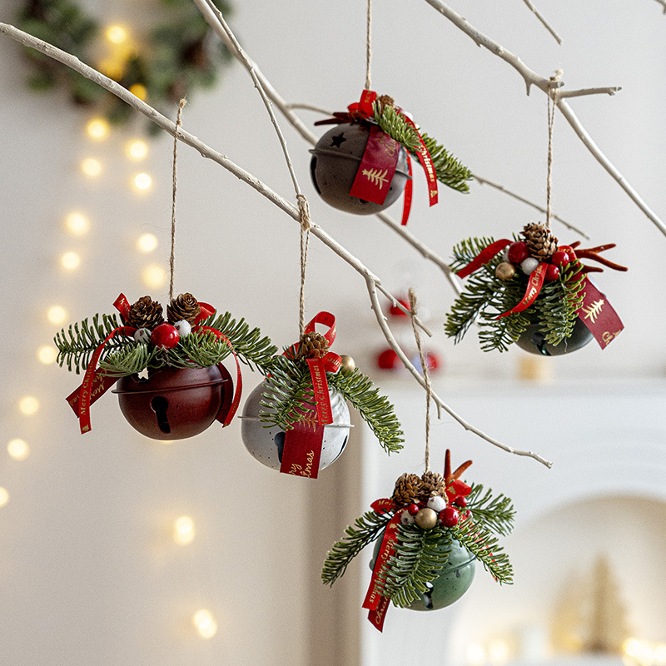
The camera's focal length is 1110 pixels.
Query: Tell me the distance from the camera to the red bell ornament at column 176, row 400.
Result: 0.631 m
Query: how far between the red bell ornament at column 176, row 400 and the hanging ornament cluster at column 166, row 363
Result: 0.022 m
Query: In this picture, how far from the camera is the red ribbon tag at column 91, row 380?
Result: 0.621 m
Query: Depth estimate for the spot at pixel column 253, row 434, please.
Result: 0.632 m
